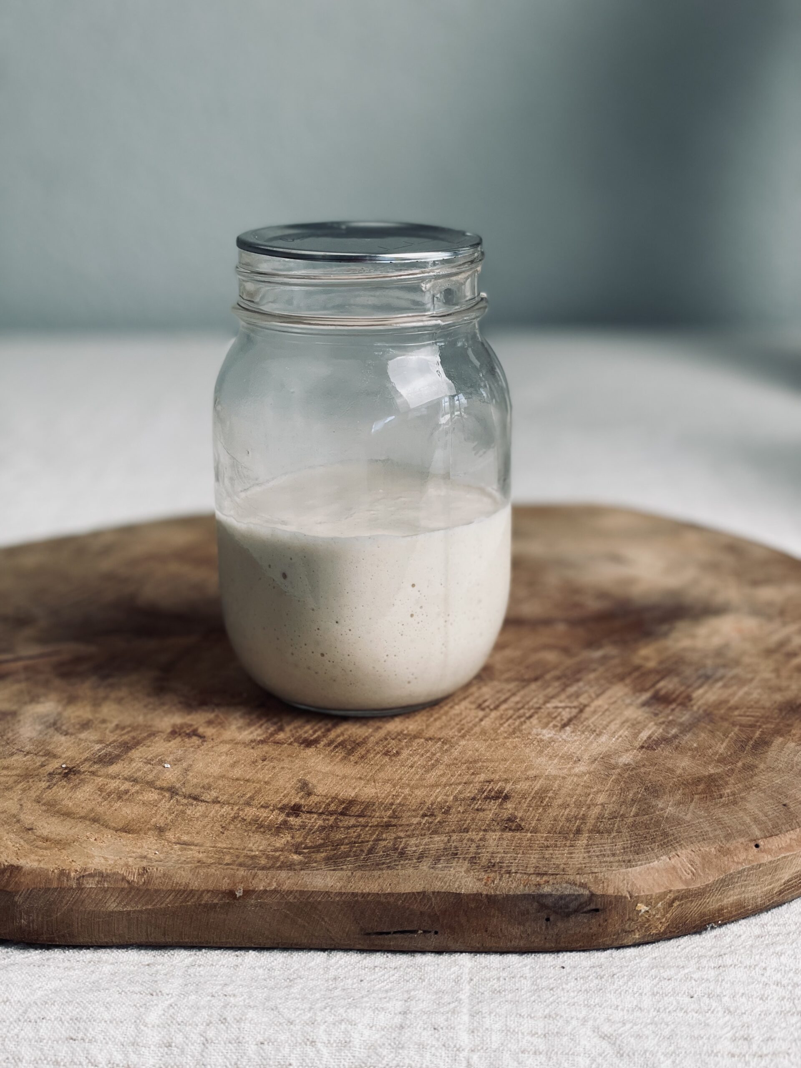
(1) How long is the metal jar lid please?
Solution: 0.066 m.
(2) I'd like the real length of the glass mason jar, please.
Solution: 0.133 m.
(3) How far into the scene is the metal jar lid, counting from the camera?
Solution: 0.479 m.
(4) Can you tell whether the glass mason jar is broader than 0.2 m? Answer yes or no.
Solution: No.
